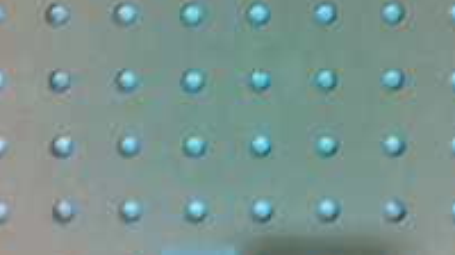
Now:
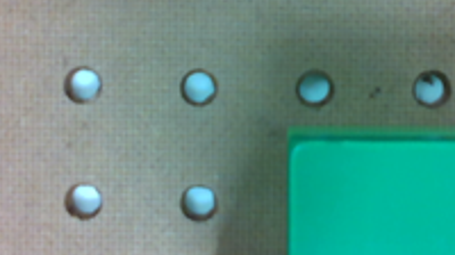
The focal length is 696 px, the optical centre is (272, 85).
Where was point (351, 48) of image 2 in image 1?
[283, 254]
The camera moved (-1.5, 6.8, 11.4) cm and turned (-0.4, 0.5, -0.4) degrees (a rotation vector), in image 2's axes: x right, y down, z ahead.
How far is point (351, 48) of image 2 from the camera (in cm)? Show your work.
Match in image 1: (283, 254)
Lens distortion: small
Without the rotation = (283, 254) rotated by (0.4, -0.5, 0.4) degrees = (276, 249)
Parallax in y = 249 − 48 = 201 px
Pixels from centre = 249 − 85 = 164 px
Depth = (focal length × move down − pixels from centre × move ahead) / parallax = (696 × 6.8 − 164 × 11.4) / 201 = (4732.8 − 1869.6) / 201 = 2863.2 / 201 = 14.2 cm
